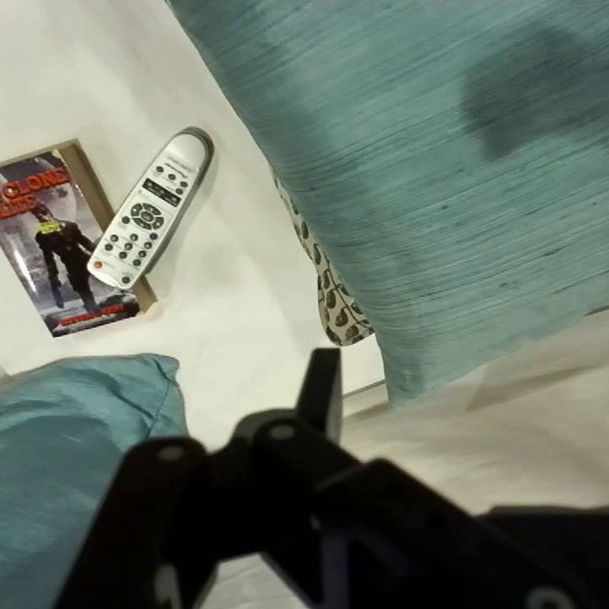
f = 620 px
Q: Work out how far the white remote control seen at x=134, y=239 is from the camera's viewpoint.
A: Close to 22.9 inches.
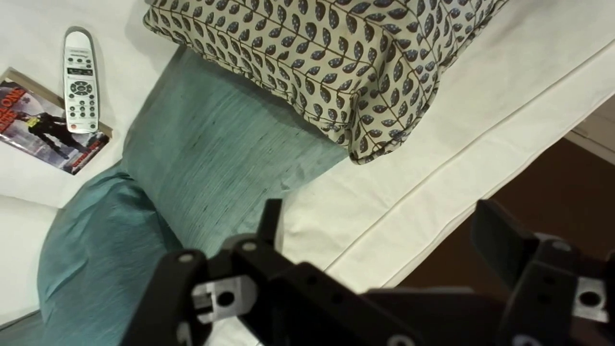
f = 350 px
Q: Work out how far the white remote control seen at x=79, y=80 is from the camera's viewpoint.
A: Close to 22.6 inches.
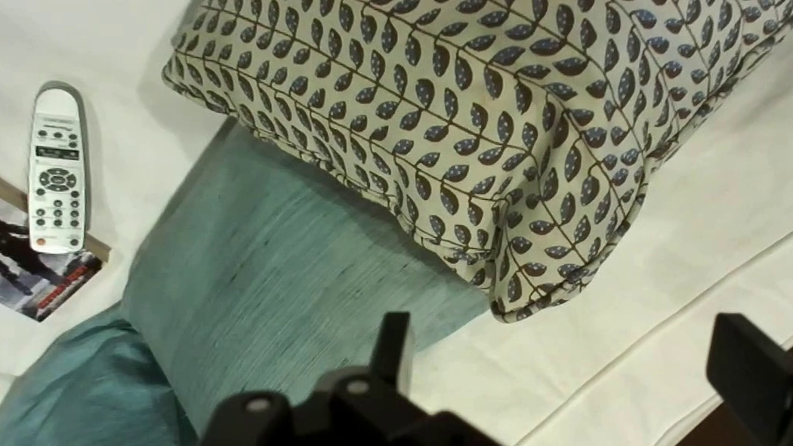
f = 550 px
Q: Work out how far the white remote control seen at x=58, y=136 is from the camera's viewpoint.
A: Close to 21.3 inches.
